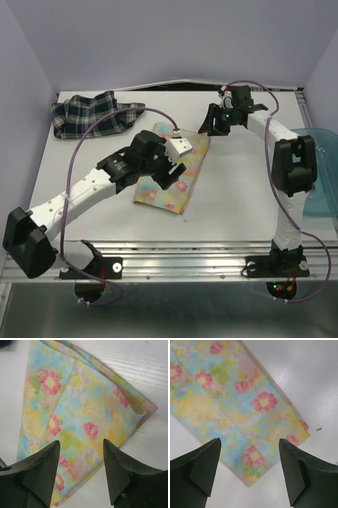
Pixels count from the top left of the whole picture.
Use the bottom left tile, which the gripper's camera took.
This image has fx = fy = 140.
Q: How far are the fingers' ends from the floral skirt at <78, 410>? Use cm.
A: 9.9
